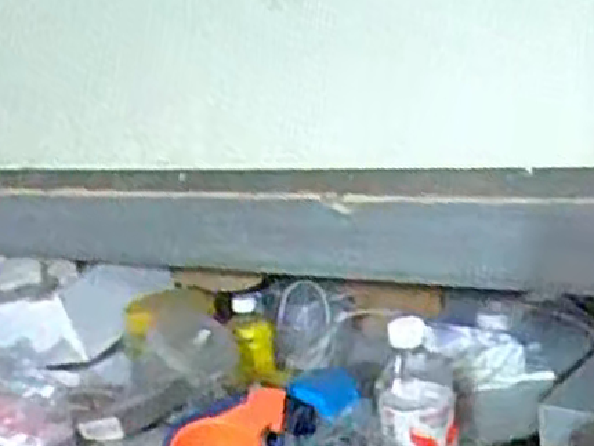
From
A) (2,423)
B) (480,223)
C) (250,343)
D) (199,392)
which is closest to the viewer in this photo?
(480,223)

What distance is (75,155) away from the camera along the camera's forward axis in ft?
3.969

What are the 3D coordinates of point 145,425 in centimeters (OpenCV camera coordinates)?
(-16.0, 21.5, 108.8)

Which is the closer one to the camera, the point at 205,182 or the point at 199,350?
the point at 205,182

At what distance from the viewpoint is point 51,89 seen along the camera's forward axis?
1146 mm

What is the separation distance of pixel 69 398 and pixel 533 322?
25.27 inches

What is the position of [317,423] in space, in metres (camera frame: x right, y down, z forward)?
(0.020, 0.204, 1.035)

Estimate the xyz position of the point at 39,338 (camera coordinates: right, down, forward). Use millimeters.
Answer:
(-344, 156, 1393)

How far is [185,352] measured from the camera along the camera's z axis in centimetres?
124.2

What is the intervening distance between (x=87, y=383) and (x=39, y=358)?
77mm

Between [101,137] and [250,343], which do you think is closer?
[101,137]

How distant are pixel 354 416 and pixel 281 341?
41.3 cm

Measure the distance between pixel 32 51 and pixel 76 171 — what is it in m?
0.150

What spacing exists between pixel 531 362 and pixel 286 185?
0.543 m

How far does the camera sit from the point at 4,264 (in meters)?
1.557

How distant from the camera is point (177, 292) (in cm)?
147.7

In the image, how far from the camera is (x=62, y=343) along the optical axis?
1.379m

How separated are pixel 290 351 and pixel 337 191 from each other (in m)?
0.505

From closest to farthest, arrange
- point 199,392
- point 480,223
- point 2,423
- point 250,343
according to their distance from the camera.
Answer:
point 480,223 < point 199,392 < point 2,423 < point 250,343

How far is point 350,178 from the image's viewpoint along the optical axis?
37.18 inches

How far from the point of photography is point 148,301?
1.336m

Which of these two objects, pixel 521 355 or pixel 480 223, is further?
pixel 521 355

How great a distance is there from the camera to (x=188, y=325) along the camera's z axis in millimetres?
1269
